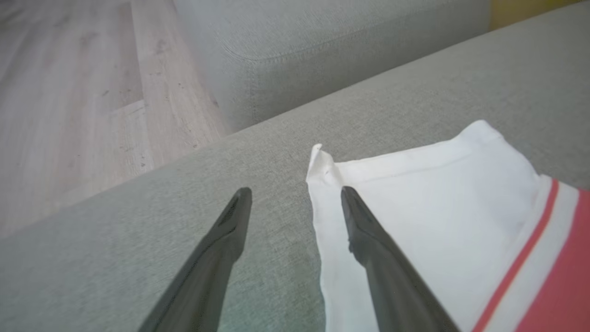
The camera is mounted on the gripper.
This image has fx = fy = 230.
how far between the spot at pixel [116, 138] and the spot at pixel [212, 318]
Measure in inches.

Around 35.0 inches.

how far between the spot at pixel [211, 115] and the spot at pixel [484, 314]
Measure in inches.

Around 31.2 inches.

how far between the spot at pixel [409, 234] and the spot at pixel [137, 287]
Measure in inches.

Around 6.2 inches.

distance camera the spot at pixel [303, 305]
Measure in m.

Roughly 0.110 metres.

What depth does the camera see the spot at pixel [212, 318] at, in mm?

64 millimetres or so.

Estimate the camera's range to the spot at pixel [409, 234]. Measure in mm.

Depth: 120 millimetres.

